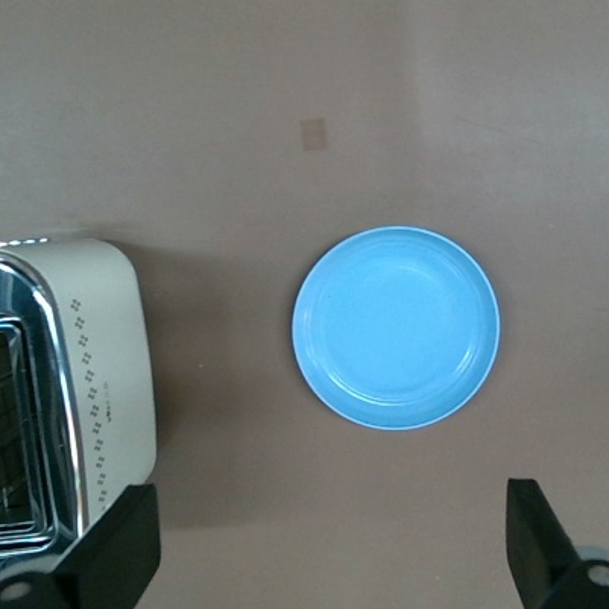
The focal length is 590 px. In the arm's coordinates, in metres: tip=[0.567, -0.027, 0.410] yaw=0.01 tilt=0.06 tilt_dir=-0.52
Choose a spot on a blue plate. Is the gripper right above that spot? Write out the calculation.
Blue plate: at (397, 318)
Going straight down, the gripper lands at: (342, 287)
Offset right in the picture ~ 0.053 m
Offset up in the picture ~ -0.033 m
Picture right, in the arm's axes = (cos(yaw), sin(yaw)) = (cos(0.01), sin(0.01)) = (1.000, 0.010)
Picture up, in the arm's axes = (-sin(yaw), cos(yaw)) = (-0.010, 1.000)
Move = offset right * picture right + offset up * picture up = 0.053 * (1.000, 0.010) + (-0.033) * (-0.010, 1.000) = (0.053, -0.032) m
Goal = tip + move = (0.567, -0.027) + (0.053, -0.032) = (0.620, -0.059) m
Distance to move = sqrt(0.053**2 + (-0.032)**2) = 0.062 m
Lined up (within 0.02 m)? 0.062 >= 0.02, so no
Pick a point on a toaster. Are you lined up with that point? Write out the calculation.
Toaster: at (29, 325)
Going straight down, the gripper lands at: (342, 287)
Offset right in the picture ~ -0.207 m
Offset up in the picture ~ 0.004 m
Picture right, in the arm's axes = (cos(yaw), sin(yaw)) = (cos(0.01), sin(0.01)) = (1.000, 0.010)
Picture up, in the arm's axes = (-sin(yaw), cos(yaw)) = (-0.010, 1.000)
Move = offset right * picture right + offset up * picture up = -0.207 * (1.000, 0.010) + 0.004 * (-0.010, 1.000) = (-0.207, 0.002) m
Goal = tip + move = (0.567, -0.027) + (-0.207, 0.002) = (0.360, -0.025) m
Distance to move = sqrt((-0.207)**2 + 0.002**2) = 0.207 m
Lined up (within 0.02 m)? 0.207 >= 0.02, so no
